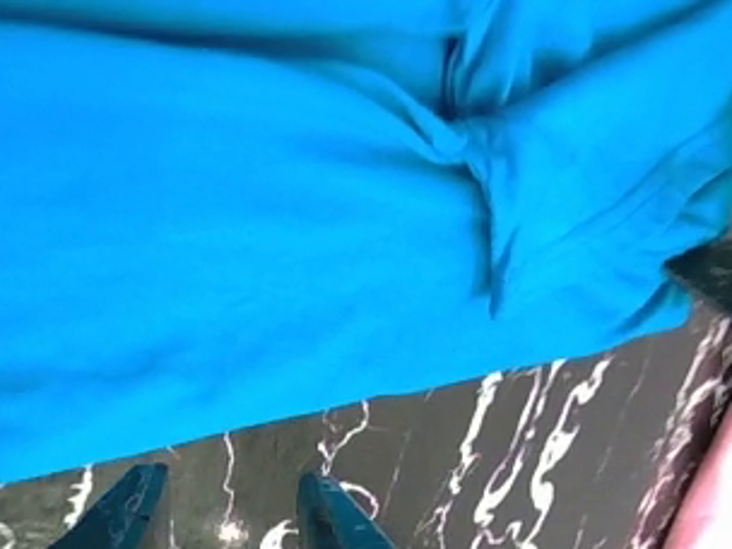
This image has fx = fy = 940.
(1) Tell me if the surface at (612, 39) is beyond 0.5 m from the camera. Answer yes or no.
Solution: no
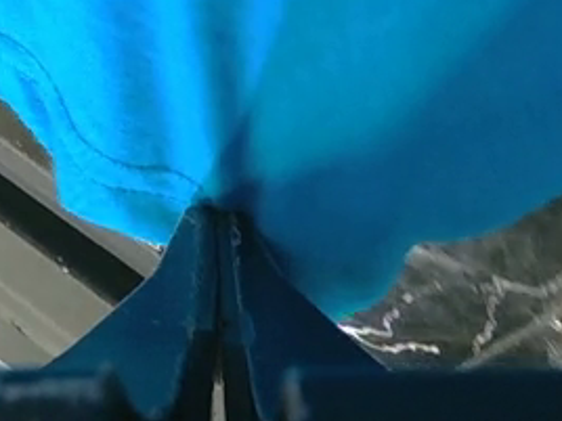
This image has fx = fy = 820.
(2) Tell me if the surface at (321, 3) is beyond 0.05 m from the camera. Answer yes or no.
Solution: yes
